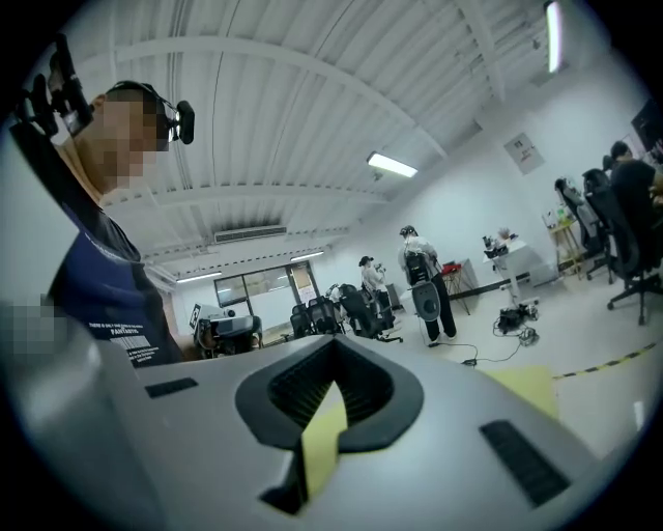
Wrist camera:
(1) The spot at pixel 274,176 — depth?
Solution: 6.9 ft
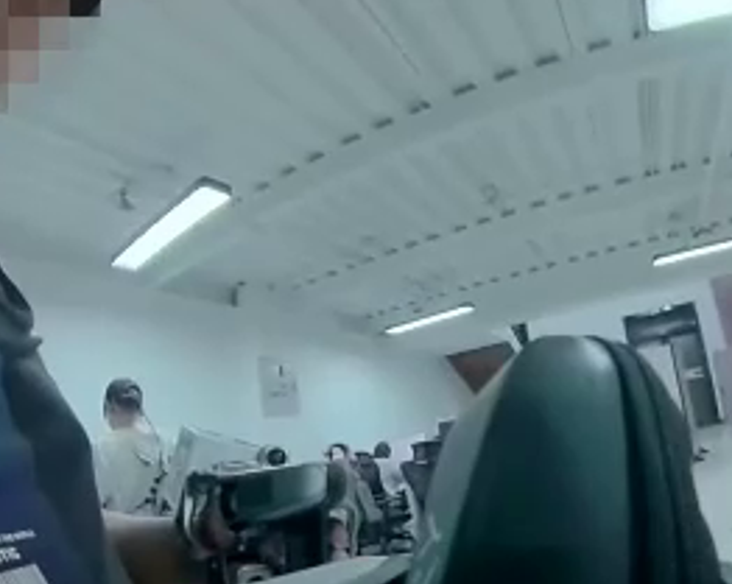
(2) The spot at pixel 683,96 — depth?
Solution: 6.7 ft
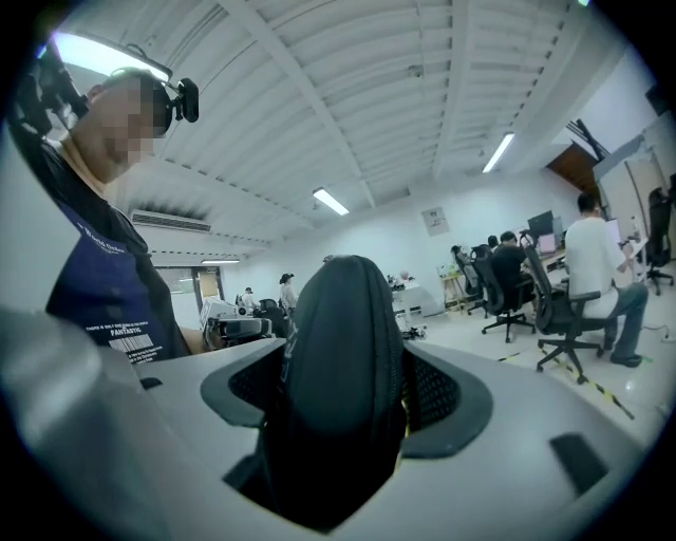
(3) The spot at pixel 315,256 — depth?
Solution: 14.8 ft
